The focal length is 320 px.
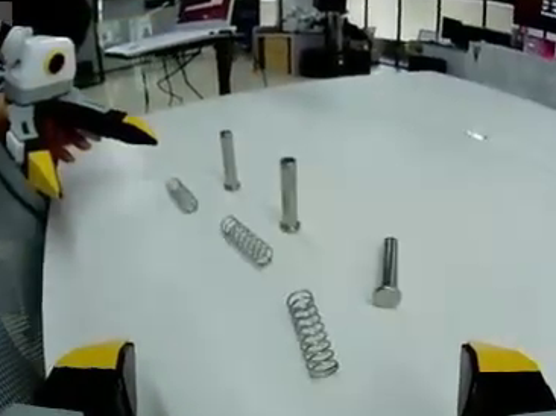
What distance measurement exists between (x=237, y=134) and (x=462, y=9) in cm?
535.0

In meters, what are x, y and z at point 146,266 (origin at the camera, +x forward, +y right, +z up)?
(0.227, -0.100, -0.044)

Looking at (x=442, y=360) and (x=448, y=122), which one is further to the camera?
(x=448, y=122)

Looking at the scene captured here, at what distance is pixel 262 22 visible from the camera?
16.589ft

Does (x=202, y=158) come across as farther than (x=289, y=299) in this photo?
Yes

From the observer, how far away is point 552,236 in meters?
0.221

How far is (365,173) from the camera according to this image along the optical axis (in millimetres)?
338

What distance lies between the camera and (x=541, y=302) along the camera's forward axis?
162 millimetres

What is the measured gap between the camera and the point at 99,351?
0.088m

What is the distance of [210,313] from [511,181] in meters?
0.362

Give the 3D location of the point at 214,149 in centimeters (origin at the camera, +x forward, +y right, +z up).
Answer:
(42.2, -8.5, 7.9)

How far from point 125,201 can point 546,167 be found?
1.829 ft

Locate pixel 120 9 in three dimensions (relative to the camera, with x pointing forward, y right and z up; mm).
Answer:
(4584, -2918, 3648)

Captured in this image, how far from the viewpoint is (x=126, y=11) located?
182.14 inches

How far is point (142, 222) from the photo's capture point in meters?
0.280

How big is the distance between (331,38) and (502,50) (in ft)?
13.328

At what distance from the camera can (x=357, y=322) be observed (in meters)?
0.175

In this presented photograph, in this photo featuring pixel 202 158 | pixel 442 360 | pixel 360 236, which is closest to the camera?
pixel 442 360

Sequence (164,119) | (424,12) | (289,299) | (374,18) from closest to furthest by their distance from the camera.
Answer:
(289,299), (164,119), (424,12), (374,18)

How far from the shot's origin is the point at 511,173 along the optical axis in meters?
0.333

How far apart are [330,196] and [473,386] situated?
239 mm

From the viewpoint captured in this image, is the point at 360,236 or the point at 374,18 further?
the point at 374,18

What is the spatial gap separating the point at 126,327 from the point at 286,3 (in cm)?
630.3
